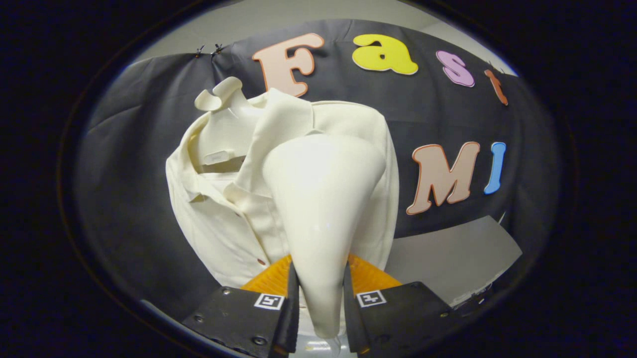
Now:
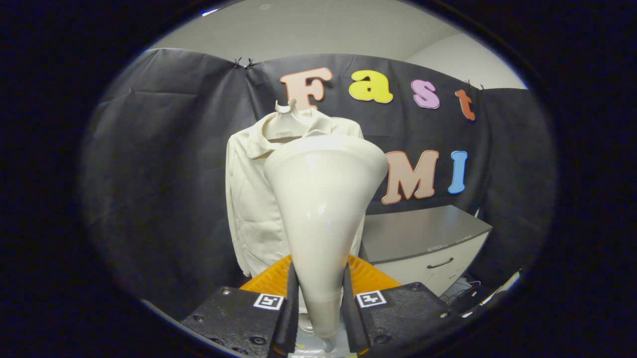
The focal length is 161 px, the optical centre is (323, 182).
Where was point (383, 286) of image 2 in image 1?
on the gripper
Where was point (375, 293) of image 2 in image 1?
on the gripper
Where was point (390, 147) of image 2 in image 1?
[423, 140]
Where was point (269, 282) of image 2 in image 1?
on the gripper
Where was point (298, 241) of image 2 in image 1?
moved
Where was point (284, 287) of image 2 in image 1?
on the gripper
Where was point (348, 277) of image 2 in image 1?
on the gripper
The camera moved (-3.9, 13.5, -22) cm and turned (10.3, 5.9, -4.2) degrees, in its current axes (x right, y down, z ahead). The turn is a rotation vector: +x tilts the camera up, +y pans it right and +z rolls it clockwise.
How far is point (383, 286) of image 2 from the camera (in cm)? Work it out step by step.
Match in image 1: it moves with the camera, so can't triangulate
Depth by eye ≈ 7.5 cm
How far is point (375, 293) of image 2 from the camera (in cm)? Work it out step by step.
Match in image 1: it moves with the camera, so can't triangulate
Depth by eye ≈ 6.2 cm
